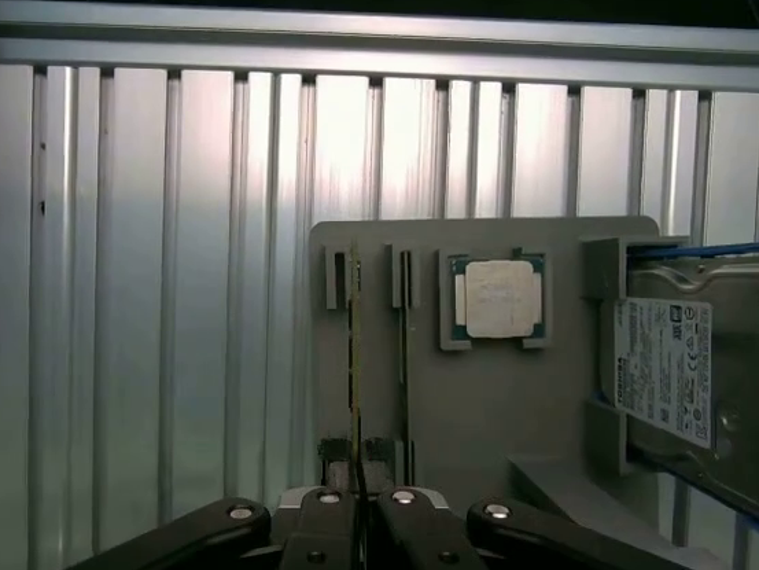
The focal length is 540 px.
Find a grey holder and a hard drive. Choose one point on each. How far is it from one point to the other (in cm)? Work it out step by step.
Grey holder: at (493, 412), depth ≈ 31.9 cm
Hard drive: at (664, 371), depth ≈ 25.3 cm
Offset in the image plane ≈ 7.0 cm
Depth offset = 31.9 − 25.3 = 6.6 cm
Total distance = √(offset in the image plane² + depth offset²) = √(7.0² + 6.6²) = 9.6 cm
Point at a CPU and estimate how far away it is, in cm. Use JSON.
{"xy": [500, 297], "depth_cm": 30.4}
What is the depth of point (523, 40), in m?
0.320
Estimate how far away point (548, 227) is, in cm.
31.8
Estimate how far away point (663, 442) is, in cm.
25.6
